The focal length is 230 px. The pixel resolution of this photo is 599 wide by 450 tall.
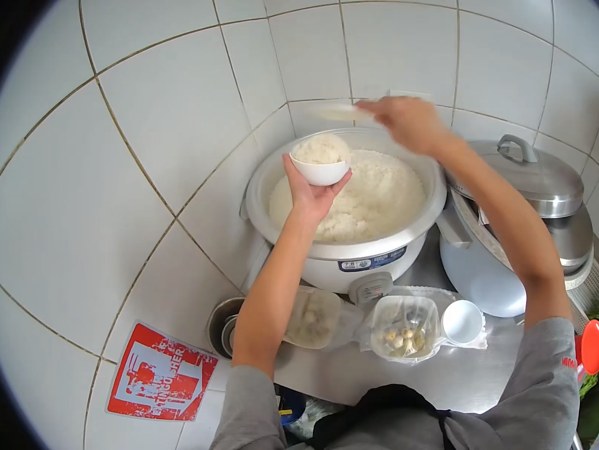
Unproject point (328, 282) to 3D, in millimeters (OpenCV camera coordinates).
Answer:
(66, 135, 527)

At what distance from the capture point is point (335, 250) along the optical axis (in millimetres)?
388

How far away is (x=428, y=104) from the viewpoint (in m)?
0.218

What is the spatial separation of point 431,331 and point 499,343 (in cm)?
21.7

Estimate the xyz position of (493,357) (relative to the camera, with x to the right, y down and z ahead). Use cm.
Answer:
(46.8, 32.8, 33.9)

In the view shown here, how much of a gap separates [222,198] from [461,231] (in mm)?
531

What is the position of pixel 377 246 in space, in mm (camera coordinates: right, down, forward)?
(129, 36, 365)

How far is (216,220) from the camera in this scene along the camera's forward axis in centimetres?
51.0

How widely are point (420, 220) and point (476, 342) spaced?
0.377 m

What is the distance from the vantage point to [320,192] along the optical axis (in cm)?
39.9

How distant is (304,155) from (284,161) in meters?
0.040

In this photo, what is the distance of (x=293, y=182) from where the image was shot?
360mm

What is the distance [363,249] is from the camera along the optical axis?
1.218 ft

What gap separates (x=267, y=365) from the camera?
260 mm

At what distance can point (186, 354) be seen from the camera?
0.427 m

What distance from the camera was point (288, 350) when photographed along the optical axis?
1.829ft
